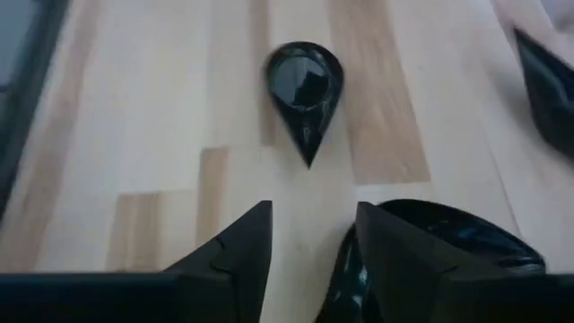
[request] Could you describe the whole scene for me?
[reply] A few dark, glossy objects sit on a pale wooden surface made of light and tan strips. One is shaped like a teardrop, and a larger one is partly hidden behind the dark gripper at the bottom. The picture is rather blurry.
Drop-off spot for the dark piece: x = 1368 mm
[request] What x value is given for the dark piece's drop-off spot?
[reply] 1368 mm
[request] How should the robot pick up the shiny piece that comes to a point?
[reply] Grip it gently across its rounded part, since the glossy surface may be slippery.
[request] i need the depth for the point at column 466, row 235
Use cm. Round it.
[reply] 12
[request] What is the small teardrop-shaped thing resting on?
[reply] A wooden surface
